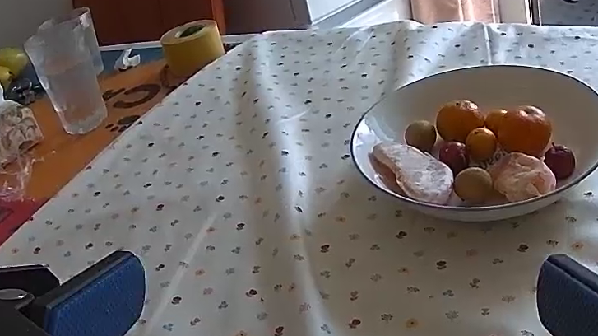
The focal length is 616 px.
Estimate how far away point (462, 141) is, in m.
0.499
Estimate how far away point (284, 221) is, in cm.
45.9
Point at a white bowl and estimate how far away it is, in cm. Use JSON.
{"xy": [592, 106], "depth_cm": 46.3}
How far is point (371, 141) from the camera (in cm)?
50.3
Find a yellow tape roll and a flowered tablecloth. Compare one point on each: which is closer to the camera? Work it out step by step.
Yellow tape roll: at (194, 48), depth: about 78.9 cm
Flowered tablecloth: at (288, 225), depth: about 45.3 cm
Depths: 45.3 < 78.9
Closer to the camera: flowered tablecloth
